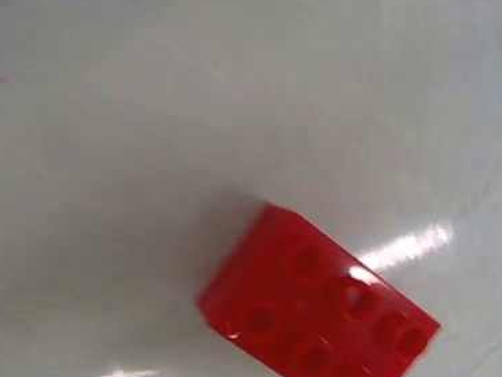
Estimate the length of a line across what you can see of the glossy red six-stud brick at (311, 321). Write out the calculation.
Physical size ≈ 3.1 cm
Endpoints: (274, 371), (358, 261)
Size in the image = √((358 - 274)² + (371 - 261)²) = 138 px
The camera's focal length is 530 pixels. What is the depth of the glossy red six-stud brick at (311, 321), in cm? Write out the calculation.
Depth = focal length · physical size / size in the image = 530 · 3.1 / 138 = 11.9 cm
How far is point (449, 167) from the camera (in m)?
0.137
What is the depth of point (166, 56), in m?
0.123
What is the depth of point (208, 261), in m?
0.134
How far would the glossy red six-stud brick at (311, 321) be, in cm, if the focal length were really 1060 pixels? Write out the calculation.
Depth = focal length · physical size / size in the image = 1060 · 3.1 / 138 = 23.8 cm
